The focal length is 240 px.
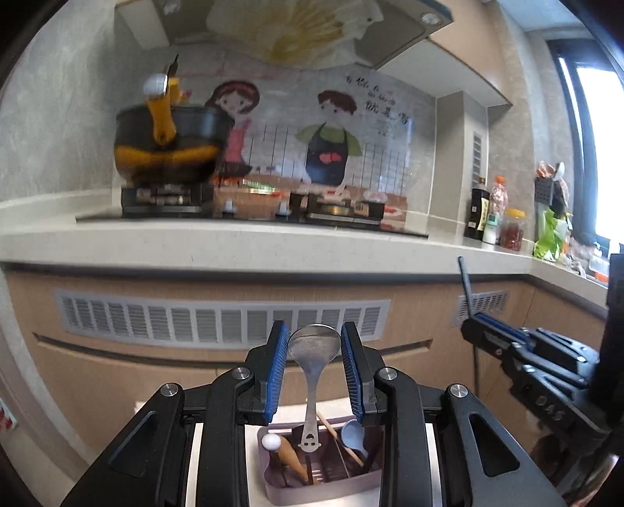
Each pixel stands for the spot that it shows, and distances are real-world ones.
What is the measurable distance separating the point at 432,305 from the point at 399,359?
130 mm

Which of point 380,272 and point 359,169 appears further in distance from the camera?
point 359,169

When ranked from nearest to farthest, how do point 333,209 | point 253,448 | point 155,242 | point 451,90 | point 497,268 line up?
point 155,242 < point 253,448 < point 497,268 < point 333,209 < point 451,90

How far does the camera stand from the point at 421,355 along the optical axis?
1.532 feet

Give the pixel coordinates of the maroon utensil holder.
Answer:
(324, 488)

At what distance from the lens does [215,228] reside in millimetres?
259

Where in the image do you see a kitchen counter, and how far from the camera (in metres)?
(234, 242), 0.271 metres

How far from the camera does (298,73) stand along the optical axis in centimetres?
71.3

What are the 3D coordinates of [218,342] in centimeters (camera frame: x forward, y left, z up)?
(32.4, 14.0, -11.6)

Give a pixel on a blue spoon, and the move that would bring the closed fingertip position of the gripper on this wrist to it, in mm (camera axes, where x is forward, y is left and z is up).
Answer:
(353, 431), offset (112, -51, -174)

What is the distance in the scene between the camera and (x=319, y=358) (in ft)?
0.407

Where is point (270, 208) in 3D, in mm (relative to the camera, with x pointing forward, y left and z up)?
(840, 153, 198)

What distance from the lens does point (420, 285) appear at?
40.5cm

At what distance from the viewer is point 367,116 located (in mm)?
835

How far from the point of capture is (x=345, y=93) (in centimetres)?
78.3

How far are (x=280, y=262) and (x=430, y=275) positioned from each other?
281 millimetres

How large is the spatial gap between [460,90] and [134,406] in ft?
5.045

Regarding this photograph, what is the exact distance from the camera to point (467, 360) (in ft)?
1.822

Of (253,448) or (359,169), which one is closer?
(253,448)

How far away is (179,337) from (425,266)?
0.401 metres

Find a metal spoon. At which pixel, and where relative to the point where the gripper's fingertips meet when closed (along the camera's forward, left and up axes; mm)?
(312,374), offset (-11, 0, -25)
